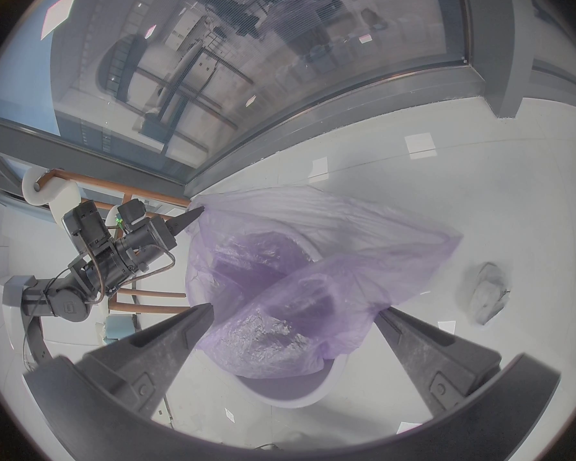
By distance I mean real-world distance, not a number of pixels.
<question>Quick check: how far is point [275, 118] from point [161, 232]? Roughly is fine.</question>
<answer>about 53 cm</answer>
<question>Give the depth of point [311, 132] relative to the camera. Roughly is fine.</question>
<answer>about 46 cm</answer>
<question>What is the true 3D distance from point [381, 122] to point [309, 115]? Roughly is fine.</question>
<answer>about 21 cm</answer>
